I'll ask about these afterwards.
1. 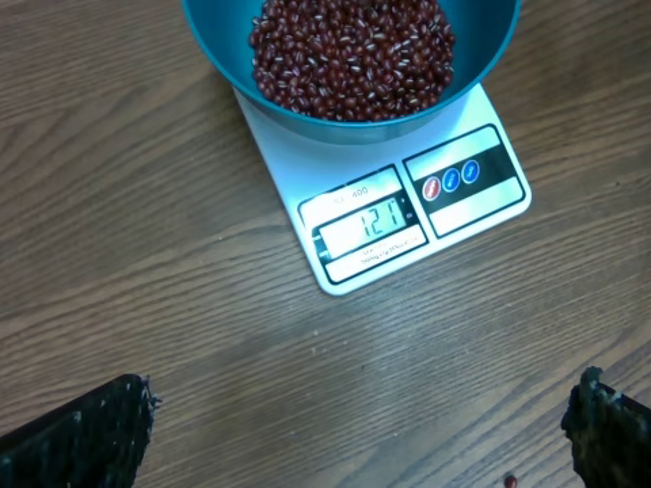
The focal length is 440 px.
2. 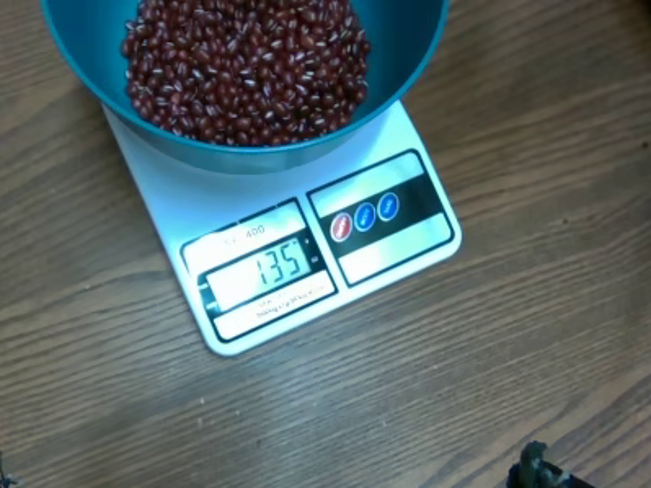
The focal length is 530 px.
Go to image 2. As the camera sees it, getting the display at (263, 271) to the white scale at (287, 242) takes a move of 13 millimeters to the right, 16 millimeters up and 2 millimeters forward.
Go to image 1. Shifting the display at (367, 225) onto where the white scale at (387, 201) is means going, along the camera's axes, 13 millimeters to the right, 16 millimeters up and 2 millimeters forward.
